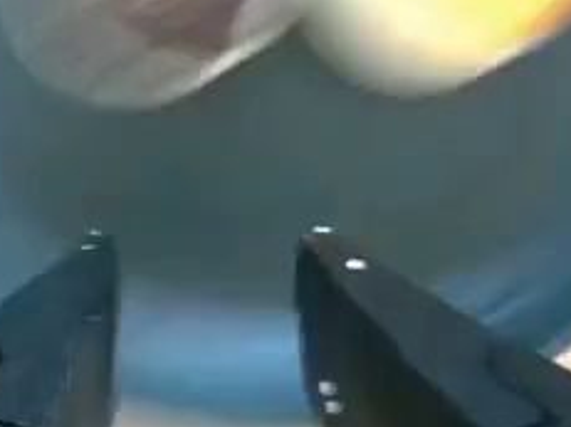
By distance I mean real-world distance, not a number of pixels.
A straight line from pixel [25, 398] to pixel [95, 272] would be 2.9 cm long.
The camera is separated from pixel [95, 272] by 9.0 cm.
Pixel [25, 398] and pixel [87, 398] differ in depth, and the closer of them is pixel [25, 398].
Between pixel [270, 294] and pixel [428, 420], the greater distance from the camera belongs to pixel [270, 294].
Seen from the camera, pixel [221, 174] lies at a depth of 16.3 cm.
